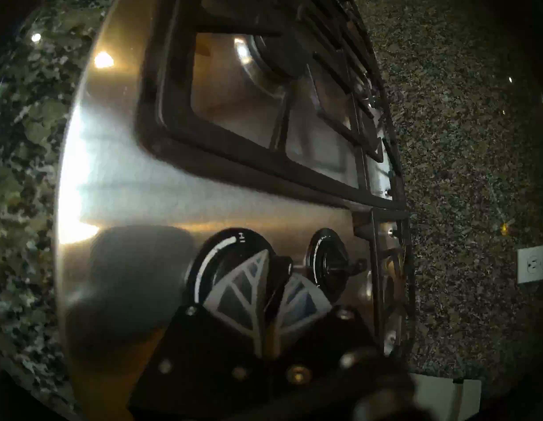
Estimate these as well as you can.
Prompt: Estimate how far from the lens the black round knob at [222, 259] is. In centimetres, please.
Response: roughly 10.9 centimetres

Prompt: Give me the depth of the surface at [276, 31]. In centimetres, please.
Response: roughly 15.3 centimetres

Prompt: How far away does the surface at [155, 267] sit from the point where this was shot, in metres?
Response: roughly 0.089 metres

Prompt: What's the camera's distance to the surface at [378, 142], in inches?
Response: roughly 14.5 inches

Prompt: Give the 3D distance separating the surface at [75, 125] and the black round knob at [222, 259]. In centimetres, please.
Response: roughly 8.9 centimetres

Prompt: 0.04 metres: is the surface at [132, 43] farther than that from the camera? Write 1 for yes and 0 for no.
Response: 1

